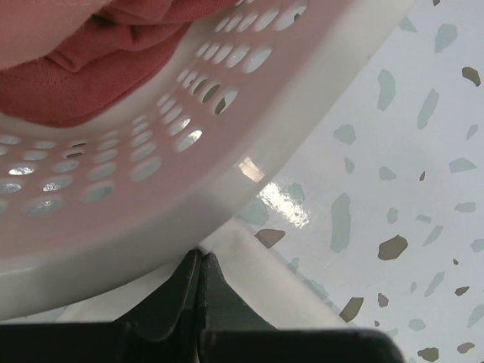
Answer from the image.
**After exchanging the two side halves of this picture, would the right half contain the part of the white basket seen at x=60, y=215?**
yes

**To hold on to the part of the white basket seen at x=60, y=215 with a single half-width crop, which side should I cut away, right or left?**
right

